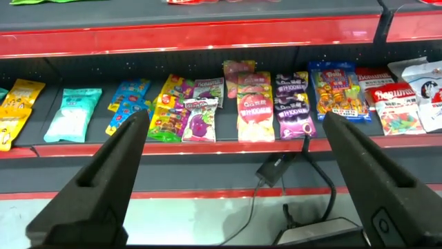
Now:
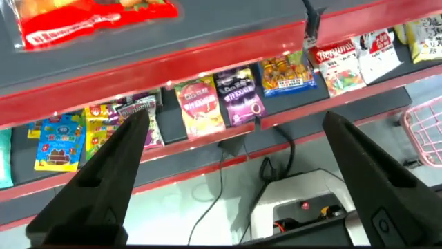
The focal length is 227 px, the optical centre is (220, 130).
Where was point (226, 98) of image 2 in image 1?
[280, 114]
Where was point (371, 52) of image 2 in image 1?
[433, 101]
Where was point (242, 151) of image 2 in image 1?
[279, 184]
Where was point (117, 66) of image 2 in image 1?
[228, 20]
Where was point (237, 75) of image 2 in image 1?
[294, 97]
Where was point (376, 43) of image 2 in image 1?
[439, 94]
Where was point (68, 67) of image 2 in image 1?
[194, 16]
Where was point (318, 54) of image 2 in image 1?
[375, 93]
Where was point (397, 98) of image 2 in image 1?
out of view
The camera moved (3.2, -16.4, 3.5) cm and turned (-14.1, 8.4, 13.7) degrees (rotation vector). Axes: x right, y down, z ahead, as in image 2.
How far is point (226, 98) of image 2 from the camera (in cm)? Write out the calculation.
In image 1: (280, 114)
Lens distortion: small
With the camera's turn undone = (280, 114) rotated by (14.1, -8.4, -13.7) degrees = (236, 47)
Parallax in y = 47 - 98 = -51 px
Pixels from centre = 47 - 130 = -83 px
Depth = (focal length * move down - pixels from centre * move ahead) / parallax = (227 * (-16.4) - (-83) * 3.5) / (-51) = (-3722.8 - (-290.5)) / (-51) = -3432.3 / (-51) = 67.3 cm
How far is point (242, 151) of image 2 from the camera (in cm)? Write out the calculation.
In image 1: (279, 184)
Lens distortion: small
With the camera's turn undone = (279, 184) rotated by (14.1, -8.4, -13.7) degrees = (248, 116)
Parallax in y = 116 - 151 = -35 px
Pixels from centre = 116 - 130 = -14 px
Depth = (focal length * move down - pixels from centre * move ahead) / parallax = (227 * (-16.4) - (-14) * 3.5) / (-35) = (-3722.8 - (-49)) / (-35) = -3673.8 / (-35) = 105.0 cm
